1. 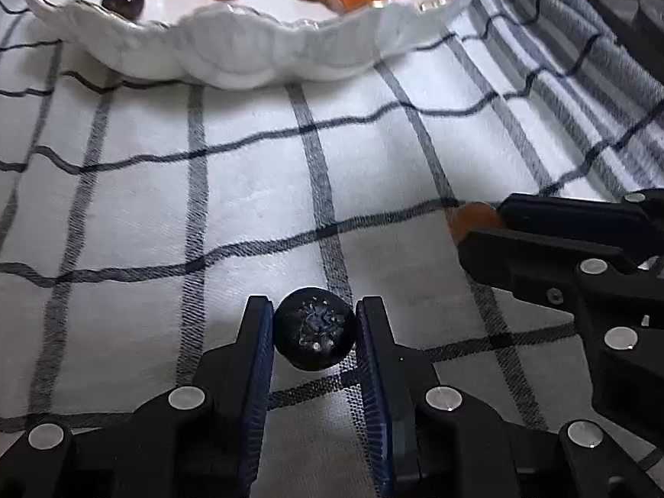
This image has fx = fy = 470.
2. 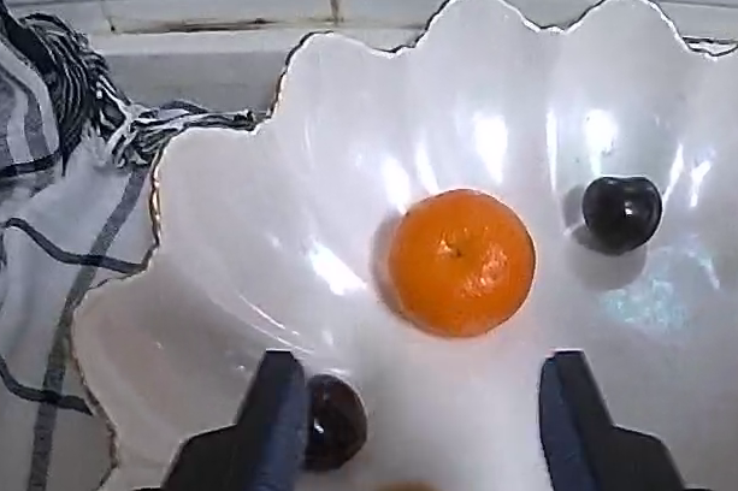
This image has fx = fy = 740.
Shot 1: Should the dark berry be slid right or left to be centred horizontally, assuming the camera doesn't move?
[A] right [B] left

[A]

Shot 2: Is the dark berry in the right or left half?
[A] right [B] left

[A]

